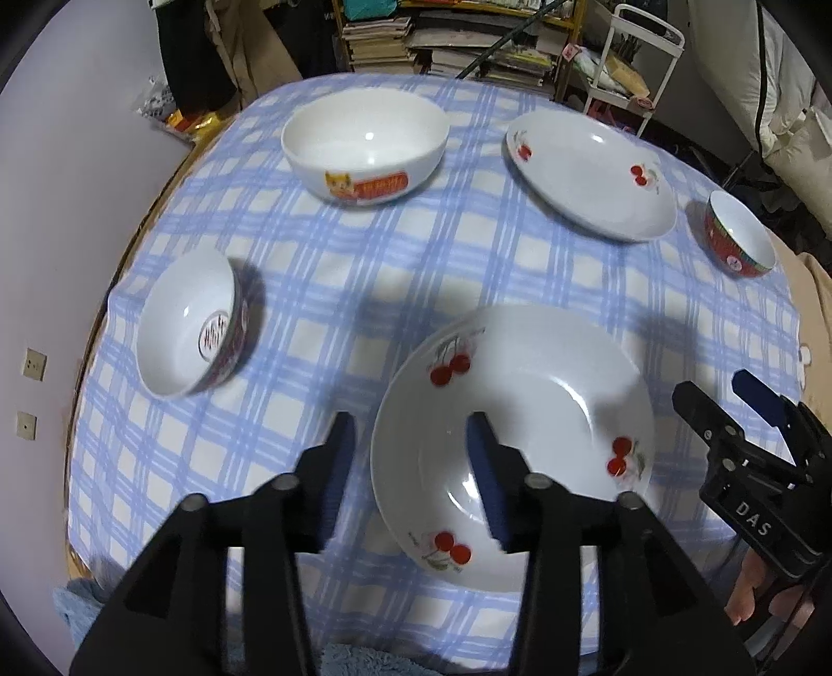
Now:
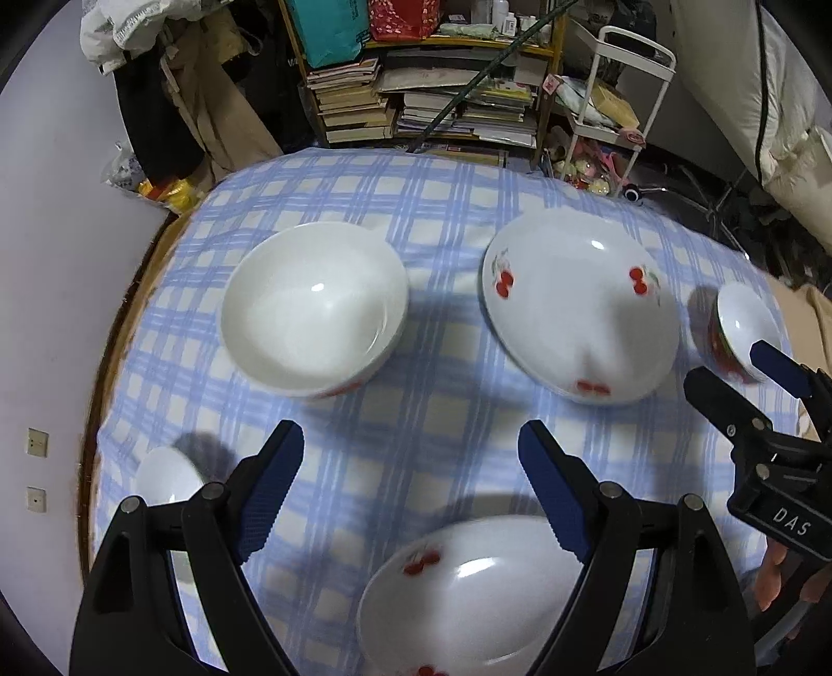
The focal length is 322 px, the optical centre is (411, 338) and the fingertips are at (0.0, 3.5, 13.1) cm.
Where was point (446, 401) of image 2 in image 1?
[476, 220]
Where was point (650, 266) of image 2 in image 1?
[649, 166]
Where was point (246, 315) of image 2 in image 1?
[300, 150]
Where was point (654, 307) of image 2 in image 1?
[653, 194]
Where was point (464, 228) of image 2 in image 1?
[490, 118]
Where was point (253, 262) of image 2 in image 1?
[316, 108]
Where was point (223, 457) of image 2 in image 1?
[249, 279]
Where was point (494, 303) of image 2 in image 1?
[517, 158]
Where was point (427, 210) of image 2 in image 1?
[458, 106]
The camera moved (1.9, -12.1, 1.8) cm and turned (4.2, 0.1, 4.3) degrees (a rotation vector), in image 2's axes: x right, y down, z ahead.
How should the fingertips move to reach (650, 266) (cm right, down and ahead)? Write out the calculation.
In image 1: (649, 166)
Lens distortion: too large to triangulate
Estimated depth ≈ 23.2 cm
Right of the camera ≈ 22.1 cm
Down from the camera ≈ -6.7 cm
Offset = (right, down, depth) - fingertips = (22.1, -6.7, 23.2) - (0.0, 3.5, 13.1) = (22.1, -10.2, 10.1) cm
Between the fingers? no
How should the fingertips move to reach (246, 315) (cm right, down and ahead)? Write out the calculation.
In image 1: (300, 150)
Lens distortion: too large to triangulate
Estimated depth ≈ 21.4 cm
Right of the camera ≈ -12.1 cm
Down from the camera ≈ -1.7 cm
Offset = (right, down, depth) - fingertips = (-12.1, -1.7, 21.4) - (0.0, 3.5, 13.1) = (-12.1, -5.2, 8.3) cm
Between the fingers? no
